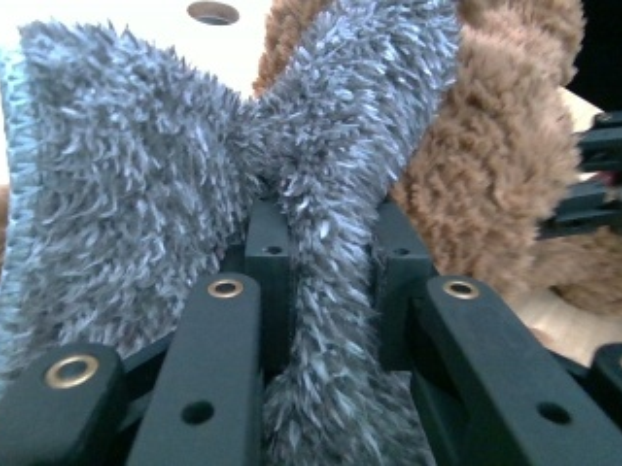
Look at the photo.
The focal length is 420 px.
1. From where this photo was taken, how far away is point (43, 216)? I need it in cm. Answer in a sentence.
Point (43, 216) is at a depth of 9 cm.
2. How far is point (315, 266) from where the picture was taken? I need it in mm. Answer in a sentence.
Seen from the camera, point (315, 266) lies at a depth of 90 mm.
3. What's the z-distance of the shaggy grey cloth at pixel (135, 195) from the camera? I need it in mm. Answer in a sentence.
The estimated depth of the shaggy grey cloth at pixel (135, 195) from the camera is 98 mm.
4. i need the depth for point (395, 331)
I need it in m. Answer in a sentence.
The distance from the camera to point (395, 331) is 0.09 m.
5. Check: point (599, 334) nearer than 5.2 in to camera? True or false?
False.
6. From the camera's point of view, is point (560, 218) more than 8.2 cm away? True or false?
True.
